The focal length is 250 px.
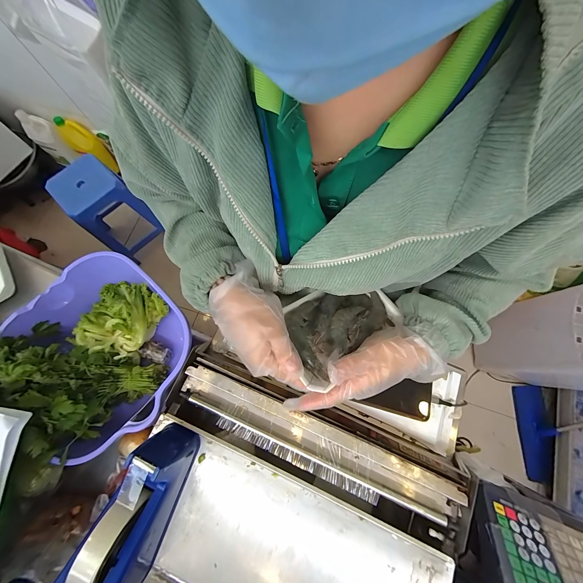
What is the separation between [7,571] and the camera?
376mm

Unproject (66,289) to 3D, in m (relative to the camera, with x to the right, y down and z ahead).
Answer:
(-0.440, -0.004, 0.489)

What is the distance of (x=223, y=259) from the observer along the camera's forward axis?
30.0cm

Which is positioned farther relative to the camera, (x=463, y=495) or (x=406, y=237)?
(x=463, y=495)

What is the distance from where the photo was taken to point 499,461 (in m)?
1.179

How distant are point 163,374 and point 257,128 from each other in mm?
470

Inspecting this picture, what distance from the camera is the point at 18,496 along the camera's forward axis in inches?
16.70

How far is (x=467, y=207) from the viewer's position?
168mm

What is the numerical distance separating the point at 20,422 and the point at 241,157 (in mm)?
439

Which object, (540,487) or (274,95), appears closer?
(274,95)

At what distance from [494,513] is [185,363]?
0.553 meters

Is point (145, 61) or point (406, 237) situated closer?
point (145, 61)

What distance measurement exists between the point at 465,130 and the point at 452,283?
0.225m

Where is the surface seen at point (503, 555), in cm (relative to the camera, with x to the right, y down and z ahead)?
(30.2, 37.8, 35.8)

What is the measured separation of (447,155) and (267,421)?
1.285 feet

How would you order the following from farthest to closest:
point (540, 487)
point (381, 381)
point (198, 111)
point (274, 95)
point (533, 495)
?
point (540, 487), point (533, 495), point (381, 381), point (198, 111), point (274, 95)

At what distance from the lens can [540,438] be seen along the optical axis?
115.6 cm

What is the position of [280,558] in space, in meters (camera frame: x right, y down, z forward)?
(-0.015, 0.364, 0.340)

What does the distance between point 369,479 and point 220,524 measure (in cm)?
22.1

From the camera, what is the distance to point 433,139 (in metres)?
0.159

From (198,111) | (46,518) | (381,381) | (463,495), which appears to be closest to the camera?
(198,111)

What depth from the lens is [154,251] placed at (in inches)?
56.13

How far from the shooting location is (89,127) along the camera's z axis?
125.3 centimetres
